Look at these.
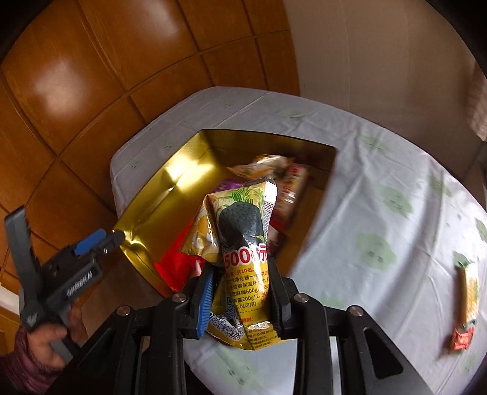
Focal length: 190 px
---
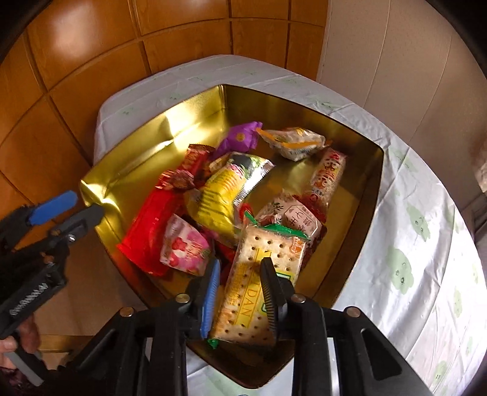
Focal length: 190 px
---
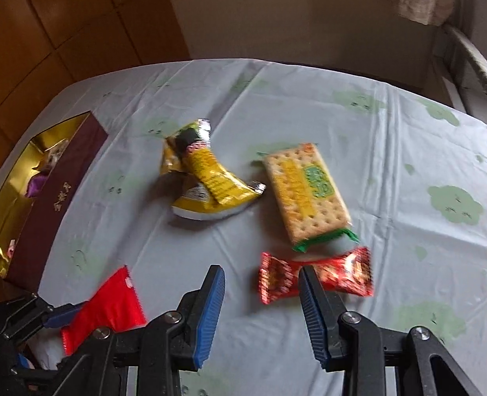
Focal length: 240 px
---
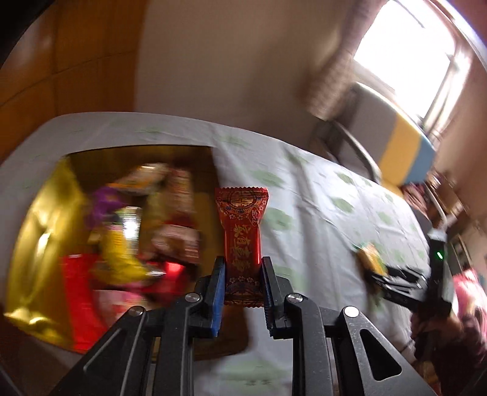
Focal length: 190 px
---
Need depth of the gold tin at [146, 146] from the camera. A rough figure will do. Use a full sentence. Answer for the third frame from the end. The gold tin at [146, 146] has a depth from the camera of 23 cm.
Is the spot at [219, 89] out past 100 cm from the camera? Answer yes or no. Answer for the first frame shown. no
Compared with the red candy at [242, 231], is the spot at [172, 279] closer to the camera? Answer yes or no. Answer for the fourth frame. no
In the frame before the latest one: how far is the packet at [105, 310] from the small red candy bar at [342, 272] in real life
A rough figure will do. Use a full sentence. Going straight from the small red candy bar at [342, 272] to the packet at [105, 310] covers 19 cm.
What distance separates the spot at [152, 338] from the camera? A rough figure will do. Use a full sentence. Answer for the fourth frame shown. From the look of it, the spot at [152, 338] is 6 cm from the camera.
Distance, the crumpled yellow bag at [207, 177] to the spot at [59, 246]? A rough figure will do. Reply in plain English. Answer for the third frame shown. Straight-line distance, the crumpled yellow bag at [207, 177] to the spot at [59, 246]: 22 cm.
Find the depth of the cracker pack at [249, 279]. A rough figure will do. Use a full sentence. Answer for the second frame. Relative to the camera, the cracker pack at [249, 279] sits at a depth of 12 cm.
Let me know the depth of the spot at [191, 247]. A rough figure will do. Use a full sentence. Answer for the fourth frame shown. The camera is separated from the spot at [191, 247] by 19 cm.
